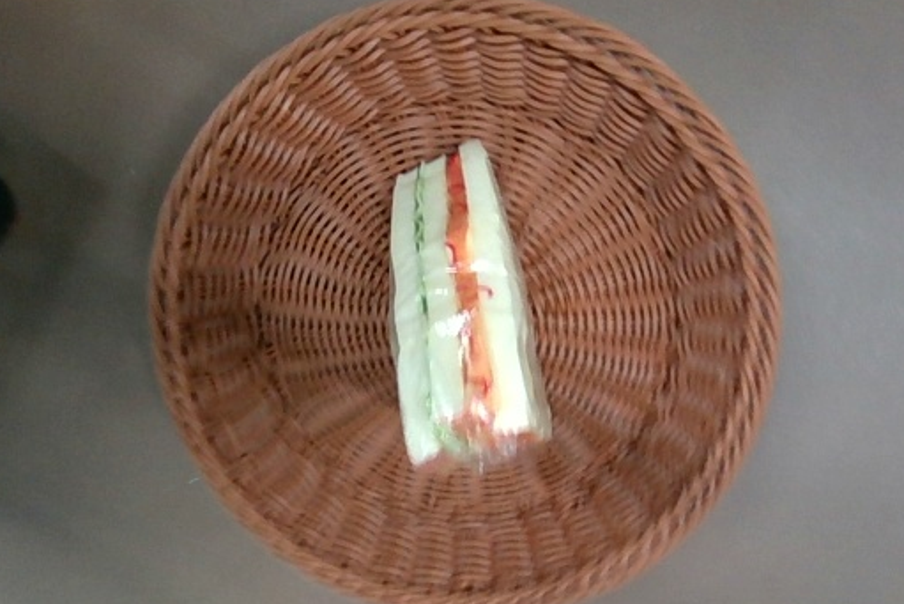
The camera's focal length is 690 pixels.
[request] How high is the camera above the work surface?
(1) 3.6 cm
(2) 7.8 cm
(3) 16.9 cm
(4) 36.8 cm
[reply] 4
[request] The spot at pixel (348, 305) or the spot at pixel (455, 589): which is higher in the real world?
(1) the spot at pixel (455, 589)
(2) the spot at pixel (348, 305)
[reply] 1
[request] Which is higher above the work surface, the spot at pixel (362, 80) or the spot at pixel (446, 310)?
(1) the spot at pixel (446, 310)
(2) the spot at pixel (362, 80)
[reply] 1
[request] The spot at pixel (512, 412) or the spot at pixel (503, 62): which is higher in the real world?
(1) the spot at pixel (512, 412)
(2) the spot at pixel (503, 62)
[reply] 1
